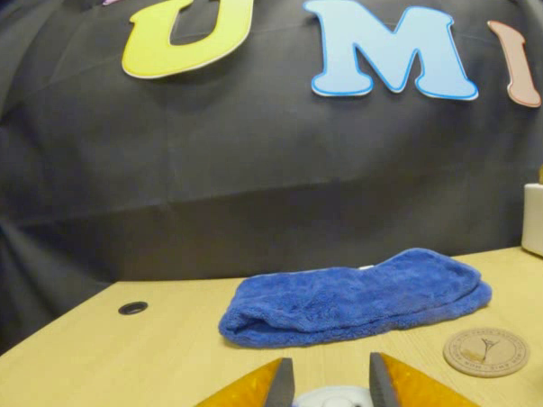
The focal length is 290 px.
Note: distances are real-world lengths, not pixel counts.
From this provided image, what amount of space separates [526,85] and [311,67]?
22.20 inches

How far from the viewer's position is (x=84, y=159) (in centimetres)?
54.2

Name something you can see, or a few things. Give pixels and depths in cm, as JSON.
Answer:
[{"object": "coaster", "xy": [484, 352], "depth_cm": 19.4}, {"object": "wooden worktop", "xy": [110, 371], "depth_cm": 25.3}, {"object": "blue towel", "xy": [355, 297], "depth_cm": 34.5}]

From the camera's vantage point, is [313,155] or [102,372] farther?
[313,155]

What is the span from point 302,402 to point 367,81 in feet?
2.00

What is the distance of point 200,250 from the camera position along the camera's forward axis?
1.890 feet

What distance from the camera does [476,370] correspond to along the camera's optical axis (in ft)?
0.57

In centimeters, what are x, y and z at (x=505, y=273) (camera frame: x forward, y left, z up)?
(37.7, -41.7, -13.4)

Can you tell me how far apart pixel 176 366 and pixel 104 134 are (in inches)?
20.92

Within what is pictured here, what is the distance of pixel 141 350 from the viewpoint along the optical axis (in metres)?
0.31

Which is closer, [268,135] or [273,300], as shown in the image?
[273,300]

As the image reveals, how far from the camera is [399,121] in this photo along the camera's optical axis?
0.53 meters

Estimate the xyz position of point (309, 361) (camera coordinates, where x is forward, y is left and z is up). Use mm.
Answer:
(263, -34, -191)

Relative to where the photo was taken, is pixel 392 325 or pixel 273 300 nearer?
pixel 392 325

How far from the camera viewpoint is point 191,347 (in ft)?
1.04

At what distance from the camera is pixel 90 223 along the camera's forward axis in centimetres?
56.8

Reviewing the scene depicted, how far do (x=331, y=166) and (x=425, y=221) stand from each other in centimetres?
23.9

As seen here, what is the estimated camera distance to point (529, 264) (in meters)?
0.39
